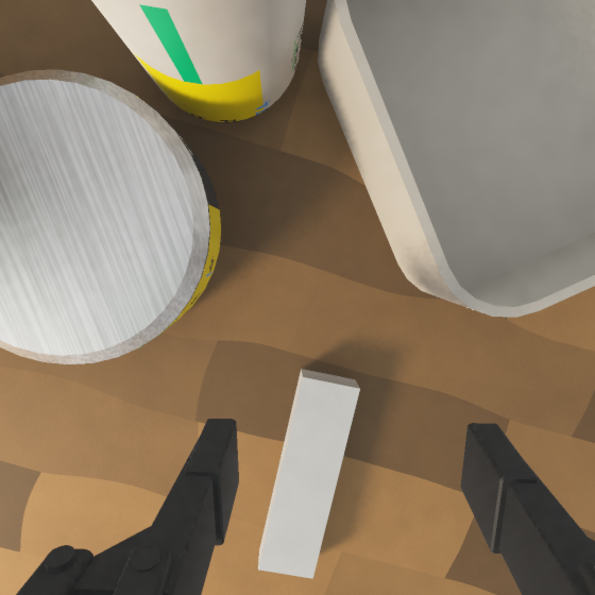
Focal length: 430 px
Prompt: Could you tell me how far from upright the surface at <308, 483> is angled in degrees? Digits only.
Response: 90

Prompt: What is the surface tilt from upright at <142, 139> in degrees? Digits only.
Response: 90

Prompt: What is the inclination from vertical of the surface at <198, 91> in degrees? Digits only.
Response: 0

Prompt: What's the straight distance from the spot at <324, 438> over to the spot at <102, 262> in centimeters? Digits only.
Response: 9.8

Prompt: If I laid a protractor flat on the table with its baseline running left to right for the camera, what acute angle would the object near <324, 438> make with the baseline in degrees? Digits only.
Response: 77

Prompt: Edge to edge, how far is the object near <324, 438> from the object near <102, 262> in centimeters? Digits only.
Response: 4.7

